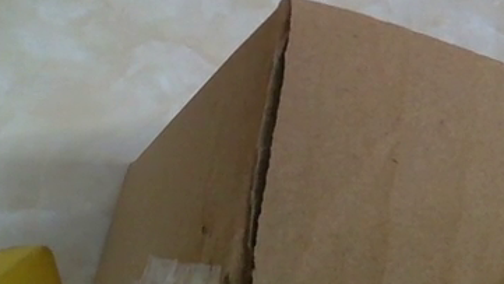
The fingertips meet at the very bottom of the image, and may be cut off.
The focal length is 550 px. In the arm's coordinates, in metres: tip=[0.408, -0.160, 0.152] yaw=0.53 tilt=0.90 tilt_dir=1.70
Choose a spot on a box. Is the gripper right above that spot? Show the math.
Box: at (395, 192)
Going straight down, the gripper lands at: (312, 278)
Gap right in the image ≈ 0.008 m
Gap up in the image ≈ 0.013 m
Image right, in the arm's axes = (cos(yaw), sin(yaw)) = (cos(0.53), sin(0.53)) = (0.863, 0.506)
Image up, in the arm's axes = (-sin(yaw), cos(yaw)) = (-0.506, 0.863)
Move = gap right × image right + gap up × image up = 0.008 × (0.863, 0.506) + 0.013 × (-0.506, 0.863) = (0.000, 0.015) m
Target = tip + move = (0.408, -0.160) + (0.000, 0.015) = (0.408, -0.145) m
Length of the move = √(0.000² + 0.015²) = 0.015 m
Lined up (within 0.02 m)? 0.015 < 0.02, so yes
